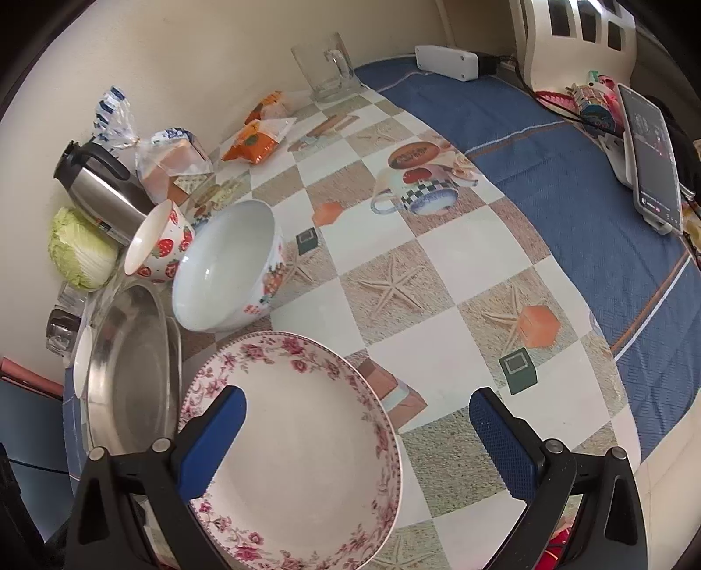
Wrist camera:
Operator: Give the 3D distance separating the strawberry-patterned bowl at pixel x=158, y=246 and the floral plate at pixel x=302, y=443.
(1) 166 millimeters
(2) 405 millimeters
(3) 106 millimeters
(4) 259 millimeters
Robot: (4)
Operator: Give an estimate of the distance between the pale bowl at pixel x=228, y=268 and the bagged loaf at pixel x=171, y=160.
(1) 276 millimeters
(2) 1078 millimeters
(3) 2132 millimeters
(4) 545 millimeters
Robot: (1)
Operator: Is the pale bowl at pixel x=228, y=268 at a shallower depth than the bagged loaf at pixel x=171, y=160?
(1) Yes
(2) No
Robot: (1)
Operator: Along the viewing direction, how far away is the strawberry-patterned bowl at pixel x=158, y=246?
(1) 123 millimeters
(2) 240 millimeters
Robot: (2)
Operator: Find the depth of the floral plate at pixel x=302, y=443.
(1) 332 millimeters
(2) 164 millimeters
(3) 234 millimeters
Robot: (2)
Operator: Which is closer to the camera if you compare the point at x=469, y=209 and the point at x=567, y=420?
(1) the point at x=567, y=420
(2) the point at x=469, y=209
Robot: (1)
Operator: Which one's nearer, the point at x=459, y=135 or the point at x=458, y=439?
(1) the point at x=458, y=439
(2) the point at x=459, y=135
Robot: (1)
